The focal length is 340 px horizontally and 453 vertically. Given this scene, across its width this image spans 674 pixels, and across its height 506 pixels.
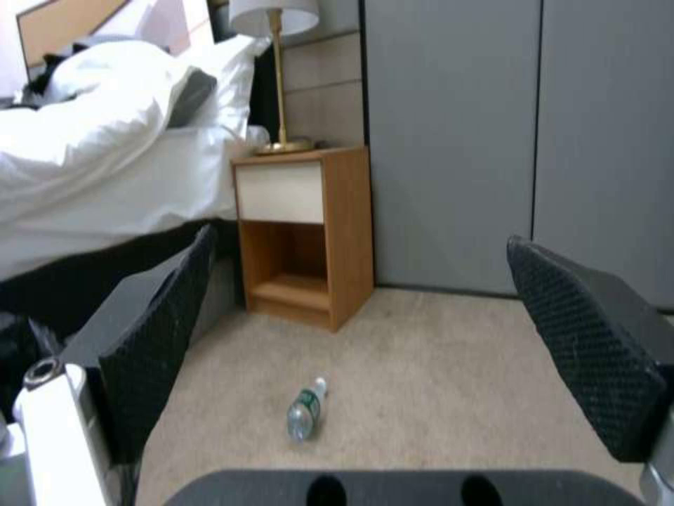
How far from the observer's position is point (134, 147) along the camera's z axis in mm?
833

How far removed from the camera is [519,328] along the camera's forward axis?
3.359 ft

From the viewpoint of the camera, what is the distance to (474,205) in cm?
119.5

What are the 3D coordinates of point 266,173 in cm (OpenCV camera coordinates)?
(-23.0, -19.2, 110.2)

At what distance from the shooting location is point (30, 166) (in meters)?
0.64

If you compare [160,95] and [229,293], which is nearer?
[160,95]

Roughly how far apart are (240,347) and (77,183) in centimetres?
54.4

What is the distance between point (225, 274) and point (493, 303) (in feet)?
3.11

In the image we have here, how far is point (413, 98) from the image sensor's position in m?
1.20

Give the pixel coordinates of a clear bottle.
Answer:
[306, 409]

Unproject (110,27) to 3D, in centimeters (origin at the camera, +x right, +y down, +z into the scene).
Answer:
(-105.6, -78.9, 157.4)

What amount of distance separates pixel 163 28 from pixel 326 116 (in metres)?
0.80

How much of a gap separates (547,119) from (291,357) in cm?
95.9

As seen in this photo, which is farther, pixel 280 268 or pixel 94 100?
pixel 280 268

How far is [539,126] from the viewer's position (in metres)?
1.07

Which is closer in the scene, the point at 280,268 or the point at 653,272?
the point at 653,272

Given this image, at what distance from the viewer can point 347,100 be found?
1270mm

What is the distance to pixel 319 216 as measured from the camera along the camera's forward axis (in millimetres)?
1033
